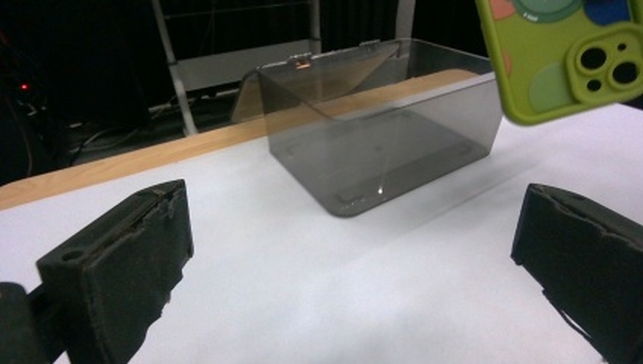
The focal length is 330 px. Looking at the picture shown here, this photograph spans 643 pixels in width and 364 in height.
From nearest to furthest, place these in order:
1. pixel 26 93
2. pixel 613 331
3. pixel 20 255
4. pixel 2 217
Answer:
pixel 613 331 < pixel 20 255 < pixel 2 217 < pixel 26 93

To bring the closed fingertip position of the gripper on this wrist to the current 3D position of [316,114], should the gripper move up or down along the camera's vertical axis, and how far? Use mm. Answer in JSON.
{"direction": "up", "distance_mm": 61}

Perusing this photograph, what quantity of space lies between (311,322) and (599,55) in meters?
0.23

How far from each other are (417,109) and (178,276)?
0.24 meters

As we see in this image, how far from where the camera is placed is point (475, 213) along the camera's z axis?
30.7cm

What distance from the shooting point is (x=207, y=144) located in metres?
0.46

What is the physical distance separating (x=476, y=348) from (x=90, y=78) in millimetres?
1829

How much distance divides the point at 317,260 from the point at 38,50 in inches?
76.58

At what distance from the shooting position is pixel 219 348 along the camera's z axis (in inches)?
8.26

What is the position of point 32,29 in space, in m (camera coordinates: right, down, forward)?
(-1.290, -0.682, 1.462)

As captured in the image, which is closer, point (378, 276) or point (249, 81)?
point (378, 276)

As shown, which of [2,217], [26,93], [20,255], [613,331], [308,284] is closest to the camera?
[613,331]

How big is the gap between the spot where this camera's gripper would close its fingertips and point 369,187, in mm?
185

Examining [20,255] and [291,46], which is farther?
[291,46]

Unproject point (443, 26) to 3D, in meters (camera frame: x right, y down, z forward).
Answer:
(0.627, -0.802, 1.684)

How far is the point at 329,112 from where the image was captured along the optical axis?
0.46 meters

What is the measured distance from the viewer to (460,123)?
0.32 metres

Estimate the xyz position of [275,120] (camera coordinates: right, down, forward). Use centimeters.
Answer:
(-4.9, -6.5, 34.8)

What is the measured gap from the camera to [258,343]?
21.2 centimetres

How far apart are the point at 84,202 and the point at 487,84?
41.5 cm

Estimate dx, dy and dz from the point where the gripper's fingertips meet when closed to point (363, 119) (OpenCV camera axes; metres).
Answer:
(0.022, -0.055, 0.135)

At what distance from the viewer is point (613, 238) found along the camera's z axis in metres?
0.06

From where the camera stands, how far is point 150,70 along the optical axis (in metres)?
1.58

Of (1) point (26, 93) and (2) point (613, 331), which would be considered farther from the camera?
(1) point (26, 93)

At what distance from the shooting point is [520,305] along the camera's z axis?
0.23 meters

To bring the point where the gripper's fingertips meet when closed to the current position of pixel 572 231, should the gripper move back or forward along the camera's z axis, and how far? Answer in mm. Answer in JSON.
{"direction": "back", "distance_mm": 43}

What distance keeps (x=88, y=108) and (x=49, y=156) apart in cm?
44.2
